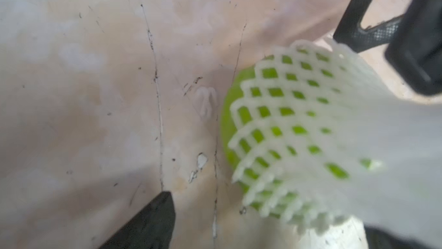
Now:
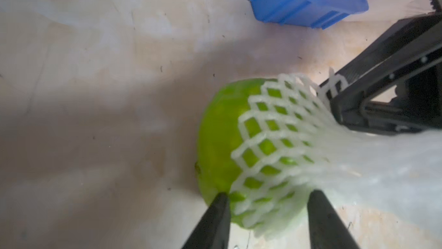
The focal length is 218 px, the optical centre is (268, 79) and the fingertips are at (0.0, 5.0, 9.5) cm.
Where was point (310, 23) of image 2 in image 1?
out of view
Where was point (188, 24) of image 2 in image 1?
out of view
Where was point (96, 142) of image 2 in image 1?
[27, 89]
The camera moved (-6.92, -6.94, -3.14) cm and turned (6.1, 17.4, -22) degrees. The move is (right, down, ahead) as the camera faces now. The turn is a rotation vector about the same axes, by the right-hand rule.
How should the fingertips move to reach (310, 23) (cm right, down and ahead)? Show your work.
In image 1: out of view, so can't triangulate
Depth by eye ≈ 25.2 cm
Right of the camera ≈ 4.9 cm
Down from the camera ≈ -6.1 cm
Offset = (right, down, depth) - fingertips = (4.9, -6.1, 25.2) - (0.0, 5.0, 9.5) = (4.9, -11.1, 15.7) cm
Would the fingertips close on that exact spot? no
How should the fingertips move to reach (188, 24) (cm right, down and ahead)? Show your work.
In image 1: out of view, so can't triangulate
Depth by eye ≈ 15.9 cm
Right of the camera ≈ -5.8 cm
Down from the camera ≈ -3.8 cm
Offset = (right, down, depth) - fingertips = (-5.8, -3.8, 15.9) - (0.0, 5.0, 9.5) = (-5.8, -8.8, 6.4) cm
Would the fingertips close on that exact spot? no
